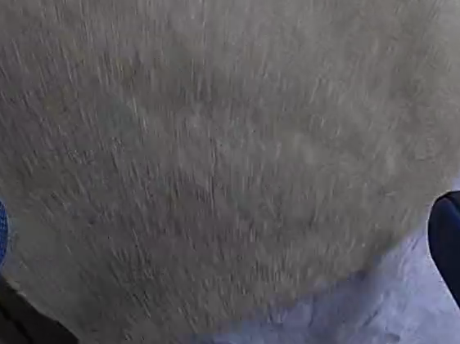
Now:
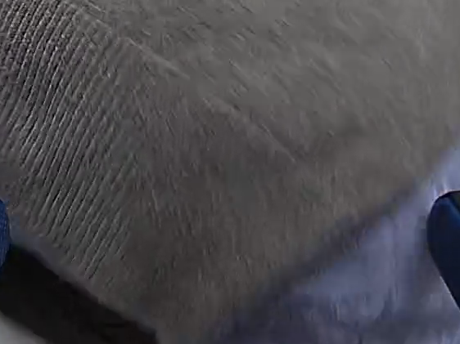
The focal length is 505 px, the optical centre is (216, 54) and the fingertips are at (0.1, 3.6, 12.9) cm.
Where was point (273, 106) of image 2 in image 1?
[245, 186]
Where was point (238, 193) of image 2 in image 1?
[194, 254]
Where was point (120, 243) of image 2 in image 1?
[71, 269]
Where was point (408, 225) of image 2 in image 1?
[331, 312]
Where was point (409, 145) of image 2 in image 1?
[354, 244]
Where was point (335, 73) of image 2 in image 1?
[307, 166]
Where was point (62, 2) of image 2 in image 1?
[52, 19]
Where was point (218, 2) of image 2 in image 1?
[211, 67]
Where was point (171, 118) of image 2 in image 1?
[145, 174]
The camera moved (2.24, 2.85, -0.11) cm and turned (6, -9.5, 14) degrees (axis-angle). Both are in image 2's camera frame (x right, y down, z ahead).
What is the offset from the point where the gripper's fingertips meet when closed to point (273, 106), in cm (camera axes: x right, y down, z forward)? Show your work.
In image 1: (245, 186)
Lens distortion: small
With the camera's turn undone = (245, 186) rotated by (-6, 9.5, -14) degrees = (372, 226)
Parallax in y = 226 − 106 = 120 px
Pixels from centre = 226 − 54 = 172 px
Depth = (focal length × move down − pixels from centre × move ahead) ÷ parallax = (505 × 2.85 − 172 × (-0.11)) ÷ 120 = (1439.25 − (-18.92)) ÷ 120 = 1458.17 ÷ 120 = 12.2 cm
Right of the camera = (x − centre x) × depth ÷ focal length = (273 − 216) × 12.2 ÷ 505 = 1.4 cm
Down from the camera = (y − centre y) × depth ÷ focal length = (106 − 54) × 12.2 ÷ 505 = 1.3 cm
From the fingertips = (right, down, depth) − fingertips = (1.4, 1.3, 12.2) − (0.1, 3.6, 12.9) = (1.3, -2.3, -0.7) cm
Is that point where the fingertips would close? no
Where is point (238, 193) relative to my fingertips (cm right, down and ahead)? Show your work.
In image 1: (194, 254)
Lens distortion: too large to triangulate
Estimated depth ≈ 11.7 cm
Right of the camera = (x − centre x) × depth ÷ focal length = (238 − 216) × 11.7 ÷ 505 = 0.5 cm
Down from the camera = (y − centre y) × depth ÷ focal length = (193 − 54) × 11.7 ÷ 505 = 3.2 cm
From the fingertips = (right, down, depth) − fingertips = (0.5, 3.2, 11.7) − (0.1, 3.6, 12.9) = (0.4, -0.4, -1.2) cm
Is that point where the fingertips would close? yes
